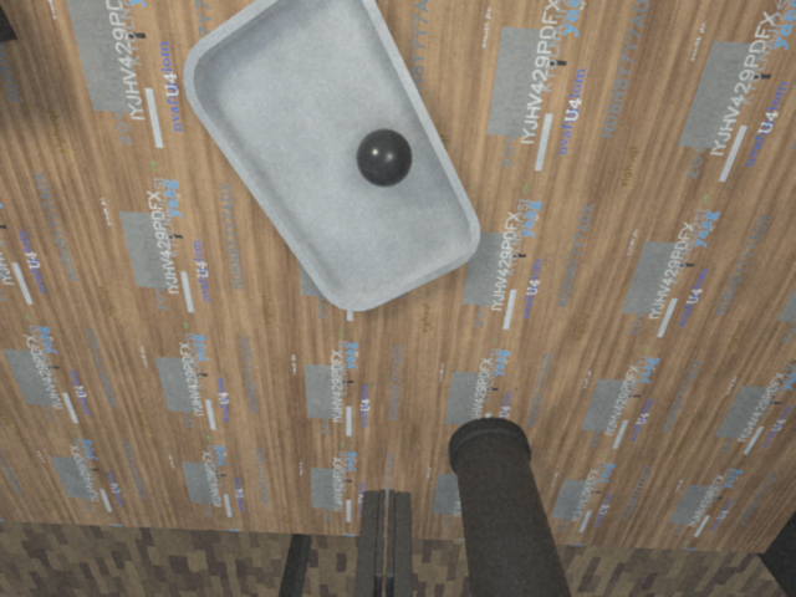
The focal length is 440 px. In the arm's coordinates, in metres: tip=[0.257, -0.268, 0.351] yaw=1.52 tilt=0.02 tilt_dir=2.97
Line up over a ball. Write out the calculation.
Ball: at (383, 157)
Spot straight below the gripper: (396, 208)
Offset right in the image ≈ -0.010 m
Offset up in the image ≈ 0.049 m
Image right, in the arm's axes = (cos(yaw), sin(yaw)) = (cos(1.52), sin(1.52)) = (0.051, 0.999)
Image up, in the arm's axes = (-sin(yaw), cos(yaw)) = (-0.999, 0.051)
Move = offset right × image right + offset up × image up = -0.010 × (0.051, 0.999) + 0.049 × (-0.999, 0.051) = (-0.049, -0.007) m
Goal = tip + move = (0.257, -0.268) + (-0.049, -0.007) = (0.208, -0.275) m
Distance to move = √((-0.049)² + (-0.007)²) = 0.049 m
Lined up before the move (within 0.02 m)? 0.049 ≥ 0.02, so no
